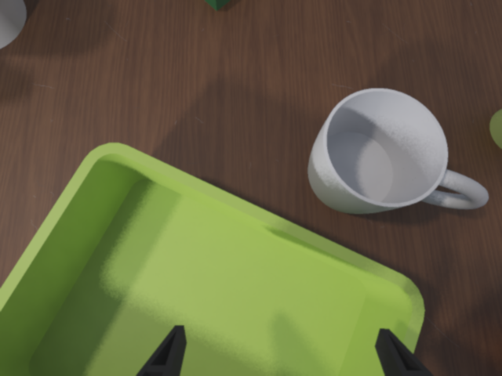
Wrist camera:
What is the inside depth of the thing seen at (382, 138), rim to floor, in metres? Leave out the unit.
0.050

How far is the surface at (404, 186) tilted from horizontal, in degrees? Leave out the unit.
85

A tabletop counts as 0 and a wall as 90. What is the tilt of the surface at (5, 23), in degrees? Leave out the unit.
90

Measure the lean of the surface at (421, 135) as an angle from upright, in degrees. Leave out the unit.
2

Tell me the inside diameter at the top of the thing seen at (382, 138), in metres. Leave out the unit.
0.068

